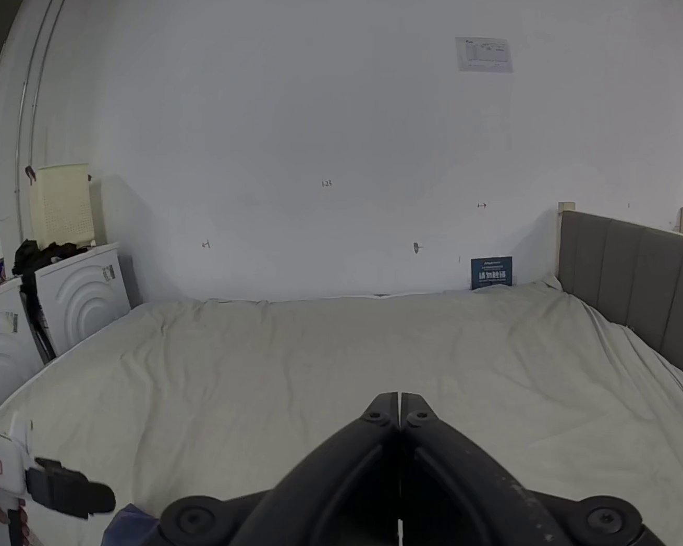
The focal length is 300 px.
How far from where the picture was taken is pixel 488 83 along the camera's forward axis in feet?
2.970

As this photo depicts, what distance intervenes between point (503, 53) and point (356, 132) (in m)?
0.702

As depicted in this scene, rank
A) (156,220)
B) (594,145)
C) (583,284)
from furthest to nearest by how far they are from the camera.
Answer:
(156,220) → (594,145) → (583,284)

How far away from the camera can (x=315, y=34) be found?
0.999 m

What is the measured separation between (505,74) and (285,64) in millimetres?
918

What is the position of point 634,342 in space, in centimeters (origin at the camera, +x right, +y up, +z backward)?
(64.7, -16.7, -42.5)

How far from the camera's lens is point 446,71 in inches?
36.73

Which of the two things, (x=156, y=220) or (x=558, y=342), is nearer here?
(x=558, y=342)

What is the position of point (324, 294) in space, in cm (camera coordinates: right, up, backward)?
(-7.5, -9.3, -128.9)

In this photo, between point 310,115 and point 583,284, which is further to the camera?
point 310,115

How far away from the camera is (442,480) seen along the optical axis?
0.058m

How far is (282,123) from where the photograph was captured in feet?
3.726

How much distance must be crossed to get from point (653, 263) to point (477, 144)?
782mm

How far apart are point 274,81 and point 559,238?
1.349 metres

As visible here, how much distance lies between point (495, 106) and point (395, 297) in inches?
34.04

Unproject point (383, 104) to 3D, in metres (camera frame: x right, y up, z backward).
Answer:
(0.140, 0.655, -1.028)

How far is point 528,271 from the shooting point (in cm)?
106.1

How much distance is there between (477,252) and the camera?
1095mm

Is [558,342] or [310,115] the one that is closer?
[558,342]

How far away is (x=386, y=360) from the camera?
27.37 inches

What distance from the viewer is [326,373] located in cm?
68.1

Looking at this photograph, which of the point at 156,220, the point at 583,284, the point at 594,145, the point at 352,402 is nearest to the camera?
the point at 352,402

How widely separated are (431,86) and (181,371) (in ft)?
4.211
